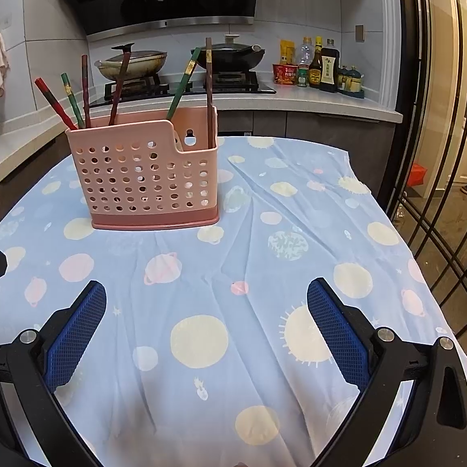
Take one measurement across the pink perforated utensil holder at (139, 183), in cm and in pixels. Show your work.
Physical size ≈ 15.8 cm
Opposite edges: (140, 111), (149, 229)
Size in the image = sqrt((149 - 140)^2 + (229 - 111)^2) = 118 px
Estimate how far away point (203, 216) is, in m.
0.333
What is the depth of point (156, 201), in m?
0.311
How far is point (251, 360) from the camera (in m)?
0.184
